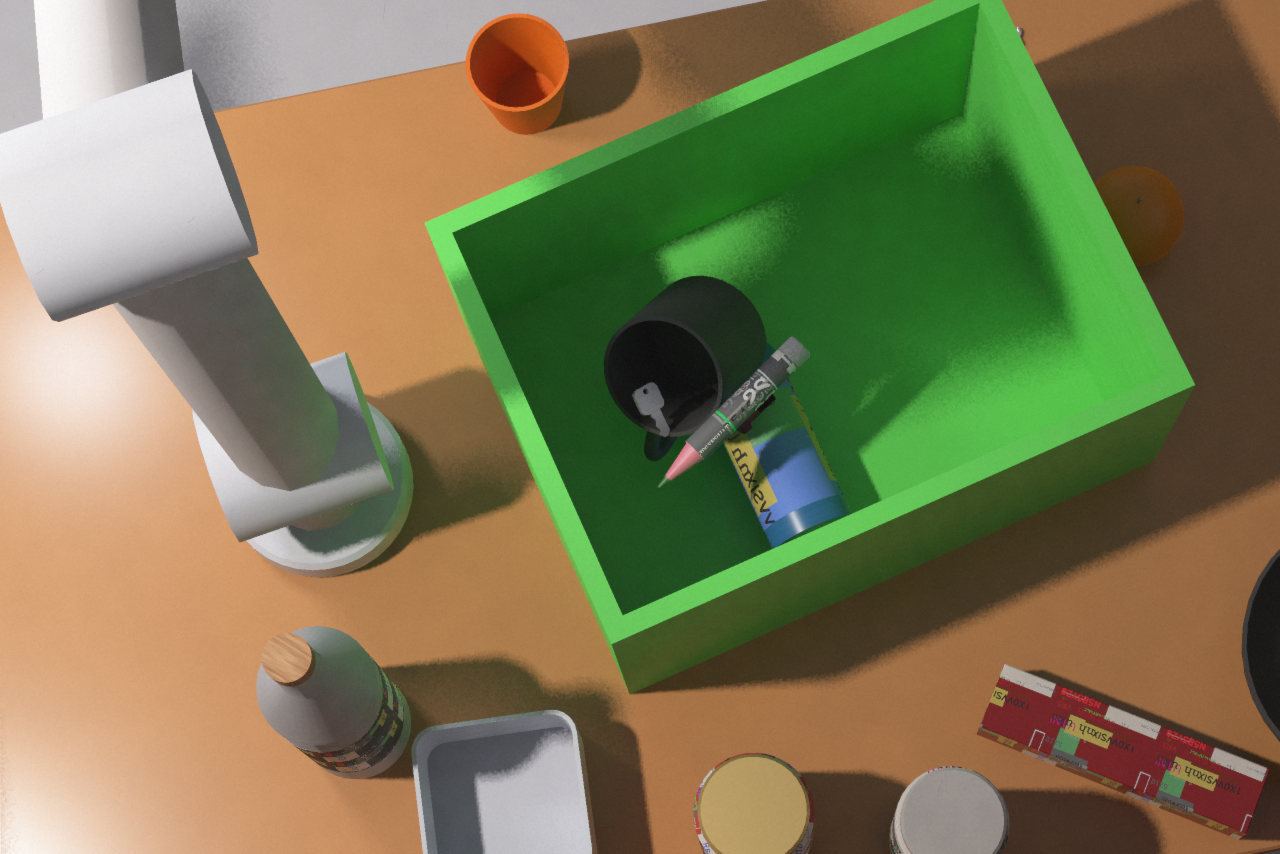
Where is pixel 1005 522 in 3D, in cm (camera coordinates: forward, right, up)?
(208.5, 25.2, -6.6)

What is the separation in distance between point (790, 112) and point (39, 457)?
59.2 centimetres

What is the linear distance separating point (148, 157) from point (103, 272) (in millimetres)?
62

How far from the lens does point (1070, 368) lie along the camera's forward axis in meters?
2.125

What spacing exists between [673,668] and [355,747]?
0.782 feet

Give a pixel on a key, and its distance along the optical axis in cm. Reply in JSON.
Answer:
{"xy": [651, 405], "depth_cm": 200.9}

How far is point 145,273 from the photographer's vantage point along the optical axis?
1.499 m

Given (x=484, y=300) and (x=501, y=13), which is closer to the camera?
(x=484, y=300)

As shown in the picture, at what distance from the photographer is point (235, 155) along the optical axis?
2194mm

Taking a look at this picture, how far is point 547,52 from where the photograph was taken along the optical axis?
7.066 ft

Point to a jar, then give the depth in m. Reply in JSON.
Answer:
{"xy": [754, 808], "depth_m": 1.941}

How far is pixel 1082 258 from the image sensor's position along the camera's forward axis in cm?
198.9

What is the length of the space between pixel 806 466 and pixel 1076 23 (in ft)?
1.305

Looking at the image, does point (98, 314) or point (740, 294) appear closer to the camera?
point (740, 294)

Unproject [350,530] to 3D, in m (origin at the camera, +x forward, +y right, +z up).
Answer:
(2.090, -0.200, -0.072)

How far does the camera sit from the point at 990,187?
7.079ft

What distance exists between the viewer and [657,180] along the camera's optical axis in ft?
6.630

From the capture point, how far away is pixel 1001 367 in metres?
2.127

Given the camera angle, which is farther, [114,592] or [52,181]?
[114,592]
